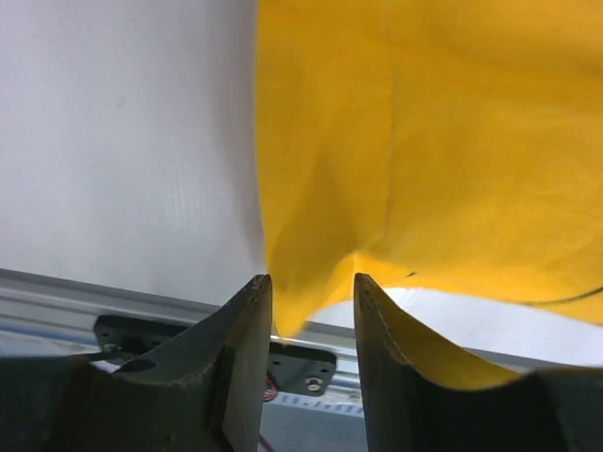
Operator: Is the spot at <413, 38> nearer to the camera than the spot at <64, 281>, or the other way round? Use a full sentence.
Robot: When the spot at <64, 281> and the spot at <413, 38> are compared by distance to the camera, the closer is the spot at <413, 38>.
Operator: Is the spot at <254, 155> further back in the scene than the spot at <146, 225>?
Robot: no
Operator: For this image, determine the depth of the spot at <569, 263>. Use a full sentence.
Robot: The z-distance from the camera to the spot at <569, 263> is 0.207 m.
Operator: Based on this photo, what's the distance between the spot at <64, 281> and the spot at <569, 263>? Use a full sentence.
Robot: distance from the spot at <64, 281> to the spot at <569, 263> is roughly 0.328 m
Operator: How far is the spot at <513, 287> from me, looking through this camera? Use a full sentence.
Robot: The estimated depth of the spot at <513, 287> from the camera is 0.223 m.
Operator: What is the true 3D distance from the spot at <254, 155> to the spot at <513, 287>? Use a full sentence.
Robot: distance from the spot at <254, 155> to the spot at <513, 287> is roughly 0.152 m
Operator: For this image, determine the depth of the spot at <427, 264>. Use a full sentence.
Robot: The depth at the spot at <427, 264> is 0.212 m.
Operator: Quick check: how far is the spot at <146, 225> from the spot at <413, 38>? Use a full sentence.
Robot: The estimated distance from the spot at <413, 38> to the spot at <146, 225> is 0.185 m.
